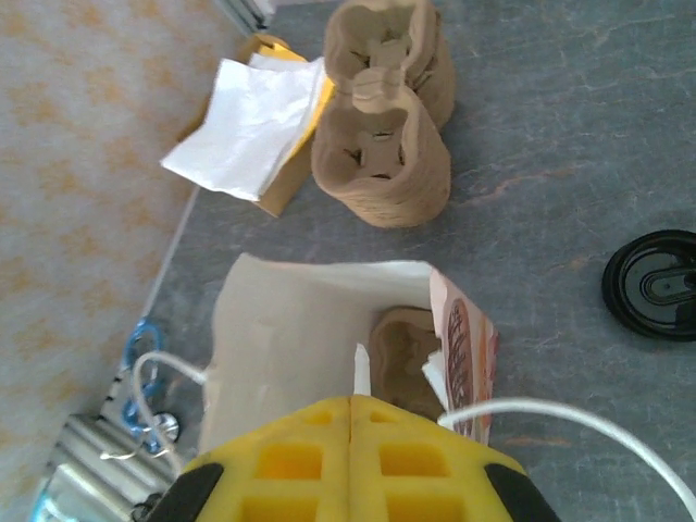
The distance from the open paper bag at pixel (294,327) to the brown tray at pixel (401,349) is 15.8 centimetres.
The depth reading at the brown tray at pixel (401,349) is 41.7 centimetres.
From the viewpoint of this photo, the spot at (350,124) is 42.1 centimetres away.
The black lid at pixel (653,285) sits 35.5 centimetres from the camera.
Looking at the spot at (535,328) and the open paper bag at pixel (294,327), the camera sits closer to the open paper bag at pixel (294,327).
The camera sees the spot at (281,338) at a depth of 28.2 centimetres.
